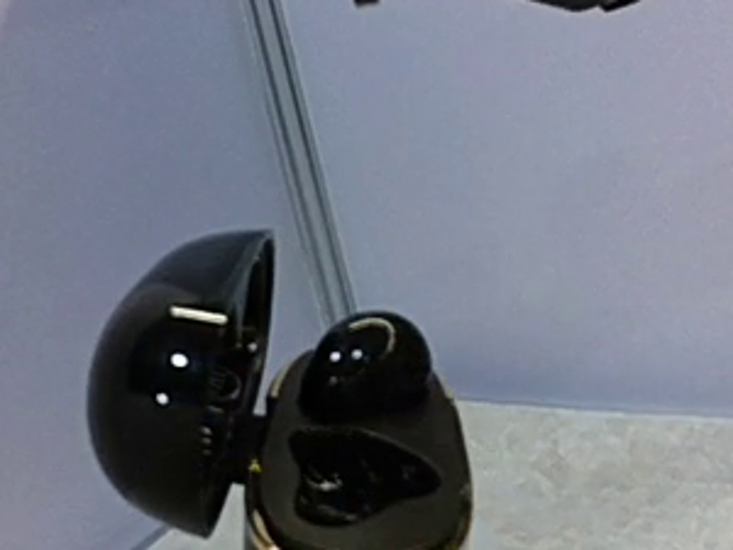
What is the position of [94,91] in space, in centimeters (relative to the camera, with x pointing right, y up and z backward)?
(-24.6, 16.3, -71.0)

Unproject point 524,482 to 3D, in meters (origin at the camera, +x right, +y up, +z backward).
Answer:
(0.137, -0.182, -0.705)

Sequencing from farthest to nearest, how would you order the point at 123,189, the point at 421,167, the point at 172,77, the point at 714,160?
the point at 421,167 > the point at 172,77 > the point at 123,189 > the point at 714,160

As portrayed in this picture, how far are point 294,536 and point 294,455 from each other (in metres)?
0.011

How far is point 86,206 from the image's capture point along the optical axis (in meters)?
0.709

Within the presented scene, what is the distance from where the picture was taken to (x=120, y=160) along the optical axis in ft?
2.420

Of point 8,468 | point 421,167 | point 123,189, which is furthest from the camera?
point 421,167

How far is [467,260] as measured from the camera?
2.892ft

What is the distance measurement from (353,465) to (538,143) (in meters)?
0.732

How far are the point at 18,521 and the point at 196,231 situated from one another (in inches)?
13.19

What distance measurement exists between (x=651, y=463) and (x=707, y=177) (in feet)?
0.845

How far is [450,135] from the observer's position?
0.833m

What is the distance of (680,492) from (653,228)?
0.252m

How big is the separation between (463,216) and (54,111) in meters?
0.422

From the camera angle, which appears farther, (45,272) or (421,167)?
(421,167)

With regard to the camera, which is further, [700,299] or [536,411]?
[536,411]

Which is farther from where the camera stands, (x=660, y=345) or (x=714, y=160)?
(x=660, y=345)

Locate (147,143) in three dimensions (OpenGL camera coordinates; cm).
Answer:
(-20.8, 12.4, -76.7)

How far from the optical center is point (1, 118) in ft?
2.070

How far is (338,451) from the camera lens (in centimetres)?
8.7

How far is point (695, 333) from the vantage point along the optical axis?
77.1 cm

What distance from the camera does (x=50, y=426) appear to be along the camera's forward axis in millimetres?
678

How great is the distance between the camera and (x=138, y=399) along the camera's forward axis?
0.084 meters
